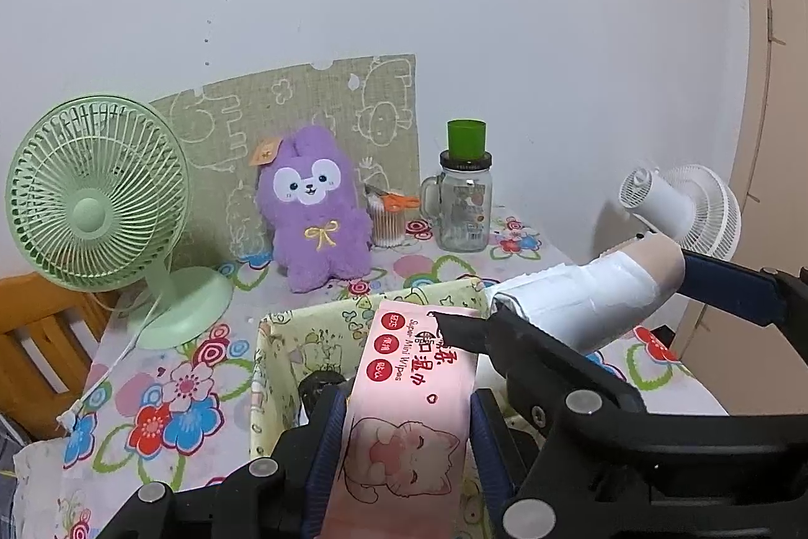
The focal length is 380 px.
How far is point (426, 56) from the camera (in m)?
0.501
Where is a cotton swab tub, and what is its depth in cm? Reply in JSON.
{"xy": [387, 221], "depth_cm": 55.6}
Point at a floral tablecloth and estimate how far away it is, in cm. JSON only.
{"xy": [164, 404], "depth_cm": 35.2}
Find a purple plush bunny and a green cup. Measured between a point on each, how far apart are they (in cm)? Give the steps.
Purple plush bunny: at (313, 218), depth ≈ 46.9 cm
Green cup: at (467, 139), depth ≈ 46.6 cm
Gap in the image plane ≈ 22.5 cm
Depth gap = 46.9 − 46.6 = 0.3 cm
Distance = √(gap in the image plane² + depth gap²) = √(22.5² + 0.3²) = 22.5 cm
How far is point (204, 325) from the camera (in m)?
0.449
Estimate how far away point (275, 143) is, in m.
0.480
